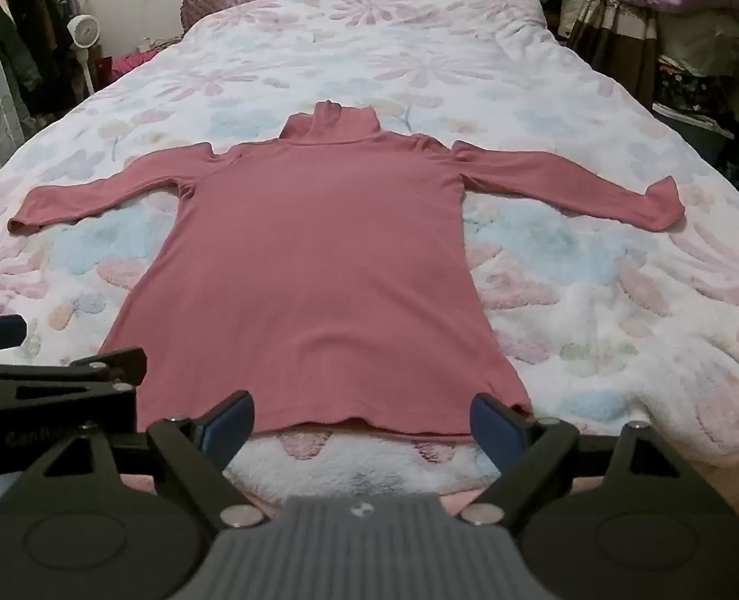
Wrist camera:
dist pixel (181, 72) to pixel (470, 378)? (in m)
1.408 m.
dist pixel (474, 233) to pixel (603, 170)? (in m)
0.350 m.
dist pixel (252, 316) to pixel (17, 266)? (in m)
0.433 m.
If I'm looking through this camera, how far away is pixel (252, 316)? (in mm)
372 mm.
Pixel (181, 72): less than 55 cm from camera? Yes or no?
No.
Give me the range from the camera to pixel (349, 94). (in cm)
83.3 cm.
